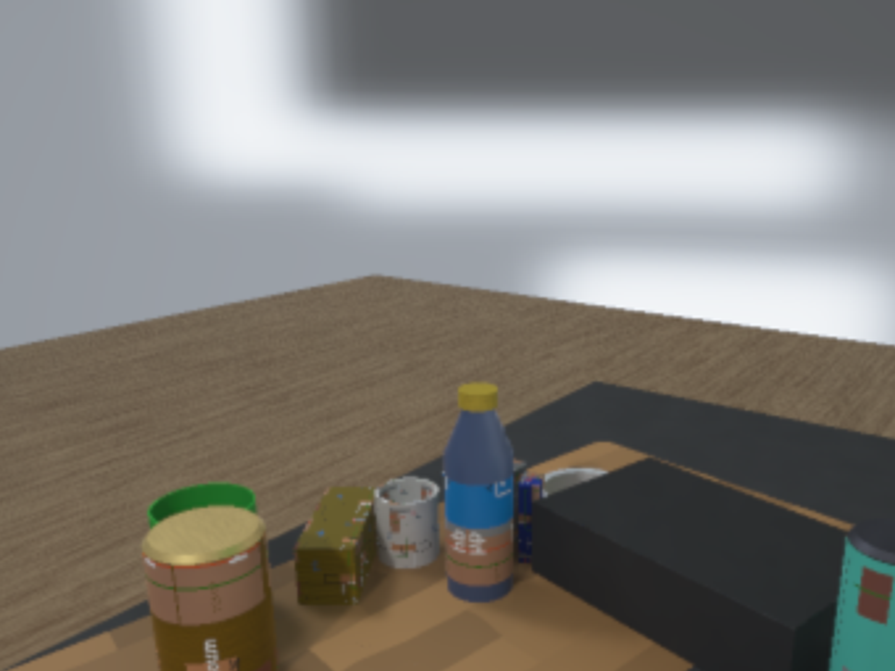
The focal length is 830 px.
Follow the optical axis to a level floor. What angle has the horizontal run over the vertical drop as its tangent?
76°
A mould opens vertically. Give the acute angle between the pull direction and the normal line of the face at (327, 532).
0°
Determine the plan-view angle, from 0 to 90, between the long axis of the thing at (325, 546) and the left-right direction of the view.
85°
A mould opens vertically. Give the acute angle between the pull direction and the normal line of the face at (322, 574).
90°
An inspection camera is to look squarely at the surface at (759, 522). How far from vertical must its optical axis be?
0°
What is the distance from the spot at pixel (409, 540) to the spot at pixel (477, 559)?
8.0 centimetres
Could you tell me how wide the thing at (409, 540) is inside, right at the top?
4.7 centimetres
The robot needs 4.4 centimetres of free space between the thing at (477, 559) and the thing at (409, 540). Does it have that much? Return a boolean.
false
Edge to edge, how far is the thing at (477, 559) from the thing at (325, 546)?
6.6 centimetres
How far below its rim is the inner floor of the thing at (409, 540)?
5.3 centimetres
